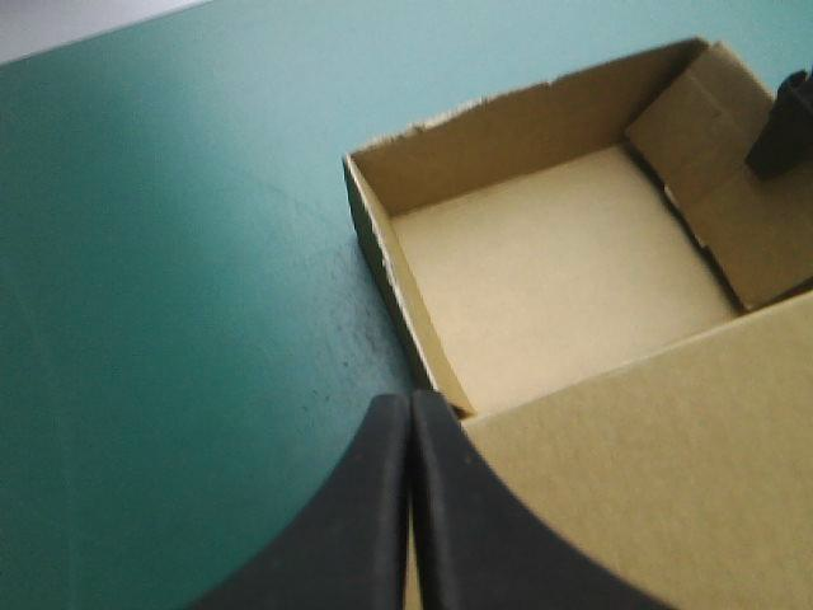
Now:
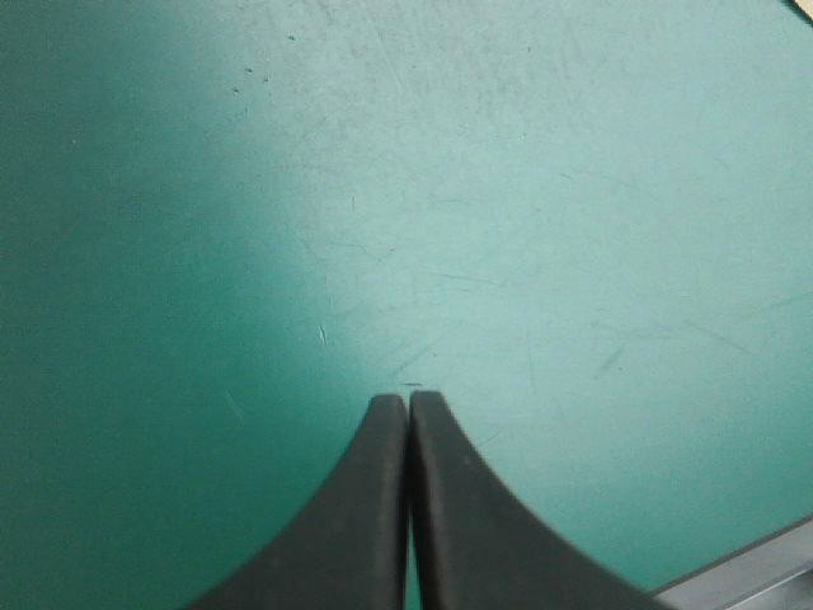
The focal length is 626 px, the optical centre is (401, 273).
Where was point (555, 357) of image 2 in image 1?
out of view
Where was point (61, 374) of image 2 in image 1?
out of view
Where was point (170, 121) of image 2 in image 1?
[257, 437]
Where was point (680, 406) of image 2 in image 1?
out of view
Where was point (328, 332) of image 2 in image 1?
out of view
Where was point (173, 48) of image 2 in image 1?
[259, 378]
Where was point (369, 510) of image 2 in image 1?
on the gripper
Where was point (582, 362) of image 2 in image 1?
out of view
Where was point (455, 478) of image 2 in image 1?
on the gripper
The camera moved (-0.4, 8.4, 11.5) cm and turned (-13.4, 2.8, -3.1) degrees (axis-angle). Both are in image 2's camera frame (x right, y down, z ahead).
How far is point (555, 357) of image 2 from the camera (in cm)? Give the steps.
In image 1: out of view, so can't triangulate
Depth by eye ≈ 31.3 cm
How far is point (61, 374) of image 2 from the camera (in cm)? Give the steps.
In image 1: out of view, so can't triangulate
Depth by eye ≈ 30.3 cm
